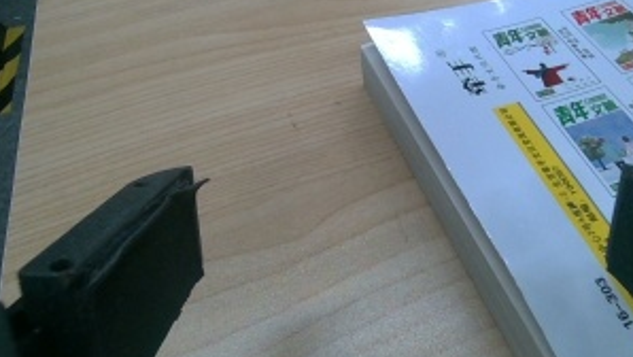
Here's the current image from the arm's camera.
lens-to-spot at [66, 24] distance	9 inches.
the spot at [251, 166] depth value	7 inches.
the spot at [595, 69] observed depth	6 inches.
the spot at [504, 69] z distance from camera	6 inches.
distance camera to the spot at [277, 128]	7 inches.
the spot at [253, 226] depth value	6 inches.
